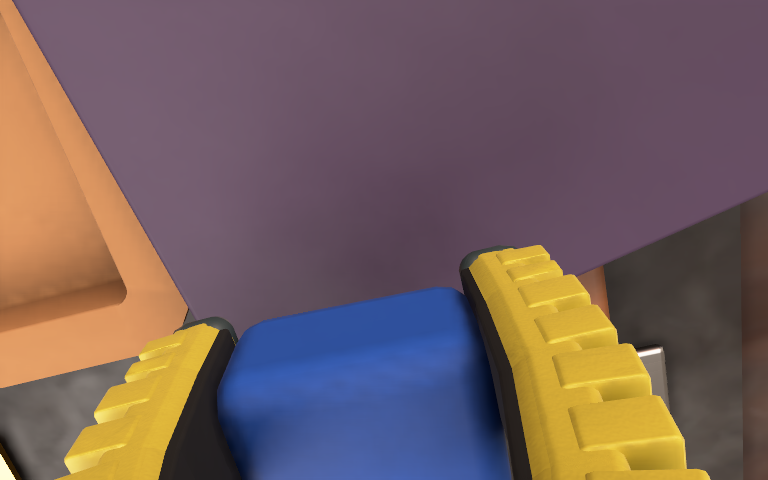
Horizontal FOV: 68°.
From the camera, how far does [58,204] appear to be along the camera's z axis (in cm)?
23.4

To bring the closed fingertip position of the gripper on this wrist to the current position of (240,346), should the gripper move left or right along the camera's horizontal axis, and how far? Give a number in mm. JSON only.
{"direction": "left", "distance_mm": 25}

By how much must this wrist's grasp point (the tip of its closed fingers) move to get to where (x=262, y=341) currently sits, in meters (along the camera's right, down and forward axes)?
(-0.020, -0.003, -0.013)

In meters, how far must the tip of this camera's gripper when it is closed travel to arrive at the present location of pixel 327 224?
0.052

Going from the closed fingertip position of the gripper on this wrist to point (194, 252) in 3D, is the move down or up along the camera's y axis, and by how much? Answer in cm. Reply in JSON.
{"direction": "up", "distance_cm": 2.2}

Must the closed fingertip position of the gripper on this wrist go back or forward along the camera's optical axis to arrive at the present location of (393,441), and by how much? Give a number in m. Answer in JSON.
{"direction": "back", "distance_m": 0.024}

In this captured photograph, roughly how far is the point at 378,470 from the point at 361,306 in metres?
0.035

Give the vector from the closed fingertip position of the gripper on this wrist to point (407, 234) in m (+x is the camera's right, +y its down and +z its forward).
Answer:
(0.014, -0.027, 0.045)

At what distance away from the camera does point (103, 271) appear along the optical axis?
0.802 feet

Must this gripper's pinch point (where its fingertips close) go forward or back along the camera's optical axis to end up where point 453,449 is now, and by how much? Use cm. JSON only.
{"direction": "back", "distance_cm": 2.3}

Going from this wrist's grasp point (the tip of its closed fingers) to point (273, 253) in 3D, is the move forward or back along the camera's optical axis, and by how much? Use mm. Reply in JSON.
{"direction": "forward", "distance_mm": 41}

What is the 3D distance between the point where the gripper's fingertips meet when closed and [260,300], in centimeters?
5.5

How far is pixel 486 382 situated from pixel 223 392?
0.052 m

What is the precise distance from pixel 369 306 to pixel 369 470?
3.5cm

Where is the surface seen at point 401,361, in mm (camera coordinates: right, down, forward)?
(3, 24, 111)

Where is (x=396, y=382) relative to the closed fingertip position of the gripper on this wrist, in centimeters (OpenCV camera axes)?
(0.9, 0.2, -2.8)

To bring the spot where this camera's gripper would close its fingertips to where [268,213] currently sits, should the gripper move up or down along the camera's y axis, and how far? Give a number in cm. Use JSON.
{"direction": "up", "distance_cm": 3.3}

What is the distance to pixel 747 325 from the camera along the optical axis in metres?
0.279

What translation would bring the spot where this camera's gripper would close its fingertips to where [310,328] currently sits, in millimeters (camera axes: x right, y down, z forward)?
(-10, -6, -12)

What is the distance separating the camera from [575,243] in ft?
0.632
